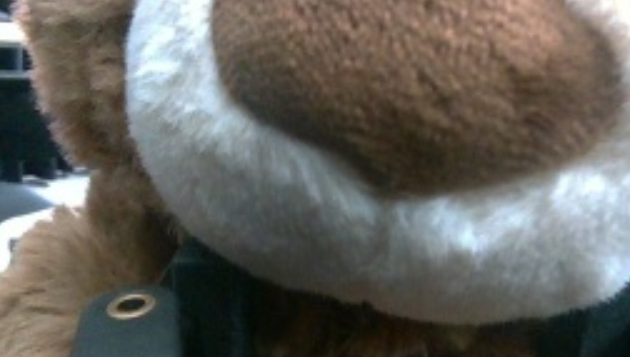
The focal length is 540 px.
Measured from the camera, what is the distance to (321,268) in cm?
6.3

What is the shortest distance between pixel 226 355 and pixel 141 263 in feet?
0.094

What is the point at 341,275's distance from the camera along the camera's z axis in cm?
6.3

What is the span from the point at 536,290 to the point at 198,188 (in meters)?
0.040

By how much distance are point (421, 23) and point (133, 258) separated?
68mm

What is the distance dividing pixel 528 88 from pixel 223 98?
3.2 cm

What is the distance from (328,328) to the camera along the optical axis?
8.3 cm

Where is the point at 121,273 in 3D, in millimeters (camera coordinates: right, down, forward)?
(-34, 17, 97)

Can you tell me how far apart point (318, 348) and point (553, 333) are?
36 millimetres

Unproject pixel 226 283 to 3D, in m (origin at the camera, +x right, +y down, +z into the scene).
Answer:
(-0.012, 0.014, 0.075)

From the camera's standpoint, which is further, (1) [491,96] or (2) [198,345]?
(2) [198,345]

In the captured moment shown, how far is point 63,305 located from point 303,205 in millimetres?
56

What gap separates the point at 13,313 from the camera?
9.3 centimetres

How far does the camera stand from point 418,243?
5.8 centimetres

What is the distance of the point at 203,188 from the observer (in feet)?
0.208

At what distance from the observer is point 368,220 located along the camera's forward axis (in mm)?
59

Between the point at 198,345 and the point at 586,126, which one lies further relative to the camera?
the point at 198,345

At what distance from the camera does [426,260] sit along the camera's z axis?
59 millimetres

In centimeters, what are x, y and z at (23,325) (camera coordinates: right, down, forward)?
(-4.8, 2.4, 9.1)

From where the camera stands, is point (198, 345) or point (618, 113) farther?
point (198, 345)

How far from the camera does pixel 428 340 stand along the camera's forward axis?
0.081m
